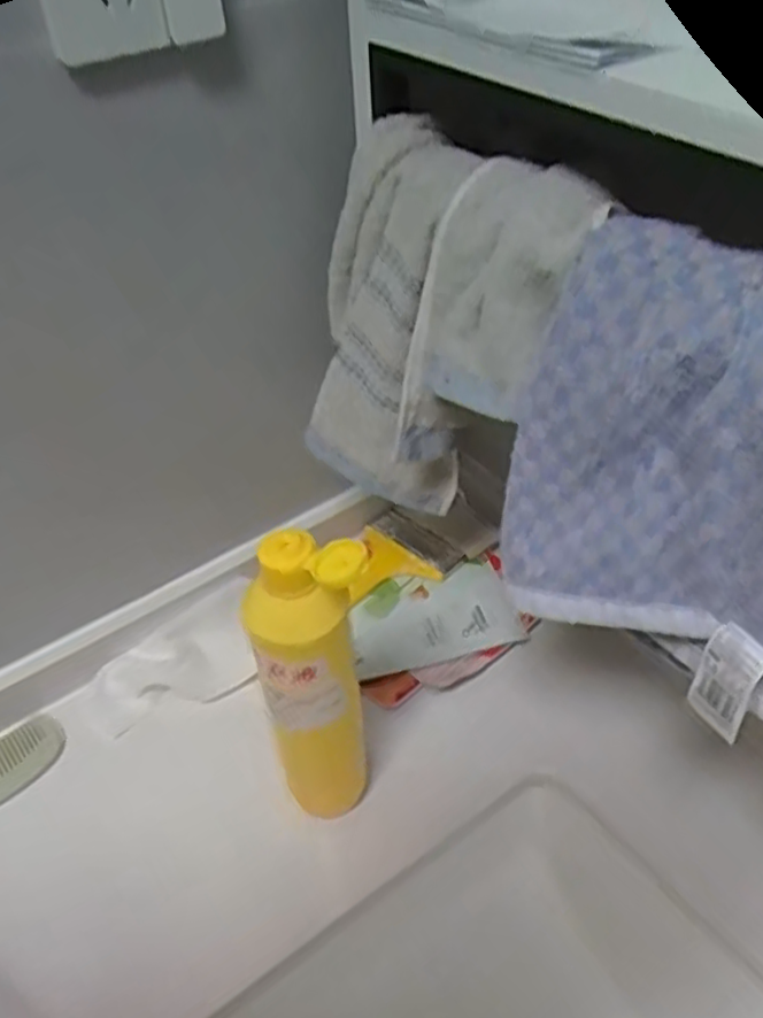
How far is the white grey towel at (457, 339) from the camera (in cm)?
46.7
